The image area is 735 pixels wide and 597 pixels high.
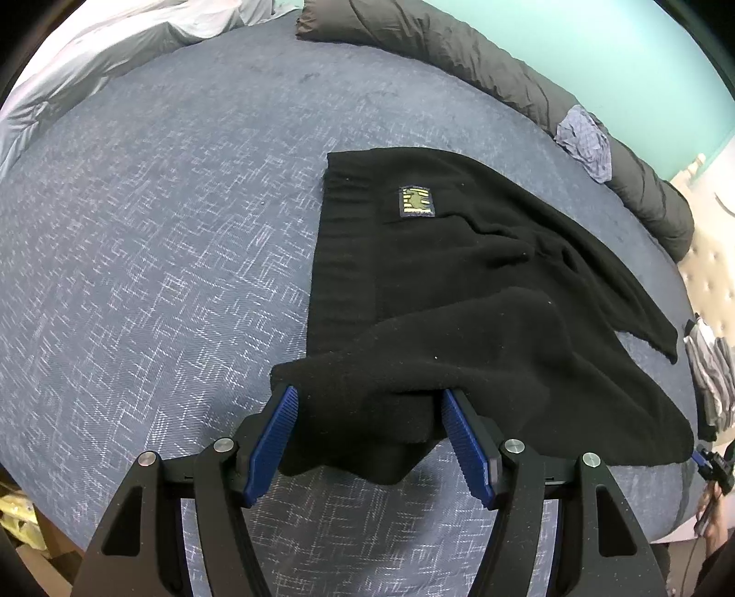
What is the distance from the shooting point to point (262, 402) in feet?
0.481

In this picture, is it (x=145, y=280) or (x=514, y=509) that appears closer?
(x=514, y=509)

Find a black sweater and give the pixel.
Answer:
(460, 293)

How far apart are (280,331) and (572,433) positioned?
253mm

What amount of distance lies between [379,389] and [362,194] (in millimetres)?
172

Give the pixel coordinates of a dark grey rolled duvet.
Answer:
(483, 59)

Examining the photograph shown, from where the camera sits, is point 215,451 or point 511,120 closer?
point 215,451

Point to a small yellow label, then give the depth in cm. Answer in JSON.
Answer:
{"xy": [416, 201], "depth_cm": 22.2}

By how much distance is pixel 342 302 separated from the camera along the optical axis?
0.184 meters

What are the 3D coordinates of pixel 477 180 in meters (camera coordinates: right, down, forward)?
(0.118, -0.143, 0.269)

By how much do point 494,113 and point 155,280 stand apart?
75.5 centimetres

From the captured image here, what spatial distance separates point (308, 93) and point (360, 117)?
0.312 feet

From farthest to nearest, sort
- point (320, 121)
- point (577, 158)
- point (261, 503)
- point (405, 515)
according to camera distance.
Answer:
1. point (577, 158)
2. point (320, 121)
3. point (405, 515)
4. point (261, 503)

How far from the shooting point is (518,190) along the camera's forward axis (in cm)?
28.5

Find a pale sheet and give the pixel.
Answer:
[93, 59]

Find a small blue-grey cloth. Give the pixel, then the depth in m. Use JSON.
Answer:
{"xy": [583, 143], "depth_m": 0.598}

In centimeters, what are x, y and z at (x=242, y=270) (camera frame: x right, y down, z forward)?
(-8.6, -2.8, 17.7)

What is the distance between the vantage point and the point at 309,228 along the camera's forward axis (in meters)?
0.209

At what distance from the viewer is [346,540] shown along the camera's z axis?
0.409ft

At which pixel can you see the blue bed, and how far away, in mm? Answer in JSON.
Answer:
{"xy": [161, 239], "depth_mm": 164}

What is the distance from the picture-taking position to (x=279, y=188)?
0.217 metres

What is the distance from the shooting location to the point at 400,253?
0.204 meters

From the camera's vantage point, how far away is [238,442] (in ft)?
0.237
